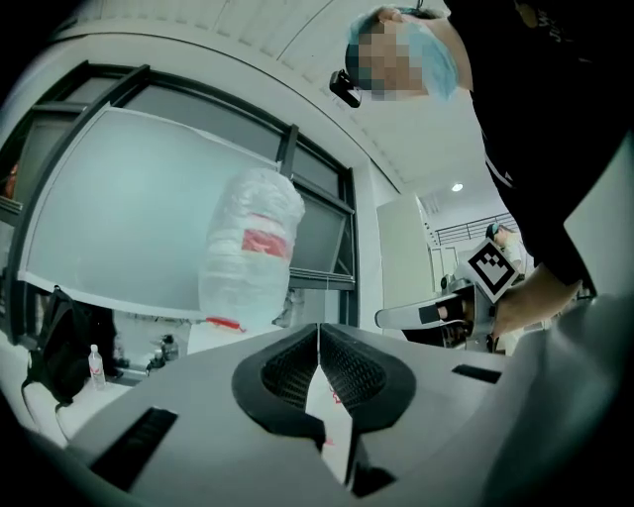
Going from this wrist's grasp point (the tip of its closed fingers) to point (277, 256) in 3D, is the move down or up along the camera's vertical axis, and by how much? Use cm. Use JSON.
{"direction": "up", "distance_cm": 4.1}

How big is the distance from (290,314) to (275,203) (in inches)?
53.12

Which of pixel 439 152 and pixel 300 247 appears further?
pixel 439 152

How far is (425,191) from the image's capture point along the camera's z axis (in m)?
2.308

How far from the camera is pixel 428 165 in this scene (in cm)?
205.9

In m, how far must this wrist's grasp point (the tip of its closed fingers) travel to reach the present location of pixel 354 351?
0.044

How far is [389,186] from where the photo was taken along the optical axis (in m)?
2.239

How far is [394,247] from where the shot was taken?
4.517 feet

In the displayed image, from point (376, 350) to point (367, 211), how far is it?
181.8 cm

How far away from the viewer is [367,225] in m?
1.665

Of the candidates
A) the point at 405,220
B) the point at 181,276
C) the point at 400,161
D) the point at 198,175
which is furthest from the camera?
the point at 400,161

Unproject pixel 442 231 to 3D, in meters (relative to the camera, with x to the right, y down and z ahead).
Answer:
(5.780, -0.996, 5.682)

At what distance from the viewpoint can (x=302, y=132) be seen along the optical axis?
150.0 cm

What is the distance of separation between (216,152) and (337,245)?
1.500m

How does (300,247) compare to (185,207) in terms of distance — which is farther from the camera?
(300,247)

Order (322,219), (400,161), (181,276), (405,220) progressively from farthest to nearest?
(400,161), (322,219), (405,220), (181,276)

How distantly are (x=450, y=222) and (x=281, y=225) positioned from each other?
783.8cm

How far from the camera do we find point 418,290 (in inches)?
44.55

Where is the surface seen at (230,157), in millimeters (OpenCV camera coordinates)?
(-695, -759, 973)

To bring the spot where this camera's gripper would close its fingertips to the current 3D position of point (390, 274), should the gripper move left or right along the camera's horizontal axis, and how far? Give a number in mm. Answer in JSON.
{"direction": "right", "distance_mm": 704}

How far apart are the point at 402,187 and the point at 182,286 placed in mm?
3467

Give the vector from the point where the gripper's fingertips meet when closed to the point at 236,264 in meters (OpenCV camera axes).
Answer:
(-0.202, -0.024, 0.221)

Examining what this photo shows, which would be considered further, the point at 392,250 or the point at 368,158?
the point at 368,158

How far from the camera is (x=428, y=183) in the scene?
2270 millimetres

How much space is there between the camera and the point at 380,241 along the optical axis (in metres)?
1.501

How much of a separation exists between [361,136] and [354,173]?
545 mm

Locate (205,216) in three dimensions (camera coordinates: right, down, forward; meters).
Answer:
(-0.737, -0.240, 0.834)
